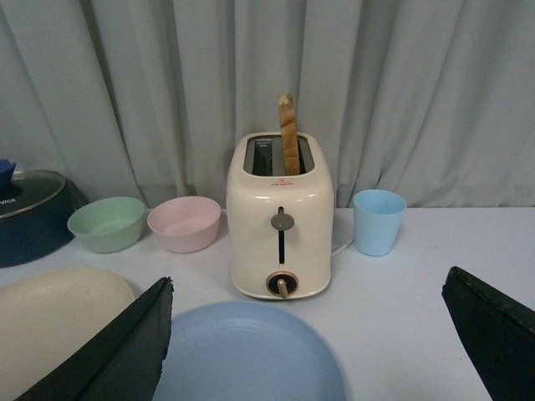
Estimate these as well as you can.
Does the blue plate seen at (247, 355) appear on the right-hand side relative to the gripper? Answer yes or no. no
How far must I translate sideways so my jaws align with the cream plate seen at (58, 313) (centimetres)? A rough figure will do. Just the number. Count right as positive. -27
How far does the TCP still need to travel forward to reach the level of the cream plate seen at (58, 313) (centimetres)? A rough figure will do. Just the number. 21
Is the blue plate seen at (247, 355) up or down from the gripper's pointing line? down
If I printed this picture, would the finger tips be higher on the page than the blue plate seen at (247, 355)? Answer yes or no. yes
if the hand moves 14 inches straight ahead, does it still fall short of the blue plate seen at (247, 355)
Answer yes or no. no
